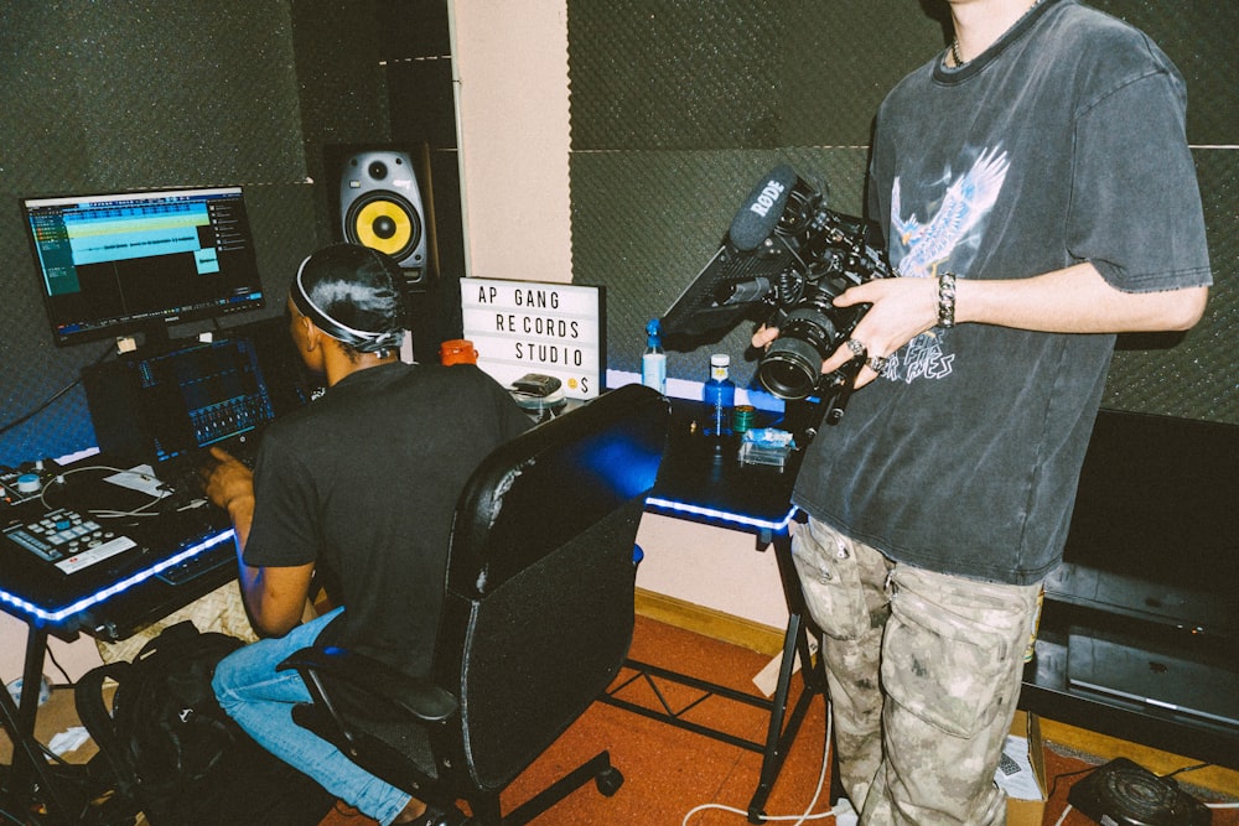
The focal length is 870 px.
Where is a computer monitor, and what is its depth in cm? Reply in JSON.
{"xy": [141, 259], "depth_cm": 176.3}
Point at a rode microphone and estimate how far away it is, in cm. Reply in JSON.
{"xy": [762, 209], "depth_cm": 103.5}
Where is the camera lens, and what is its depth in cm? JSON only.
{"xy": [798, 354], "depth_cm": 102.9}
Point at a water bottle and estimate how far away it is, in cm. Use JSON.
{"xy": [720, 395], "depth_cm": 200.5}
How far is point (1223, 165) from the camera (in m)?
1.503
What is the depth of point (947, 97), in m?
1.184
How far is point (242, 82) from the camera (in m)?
2.093
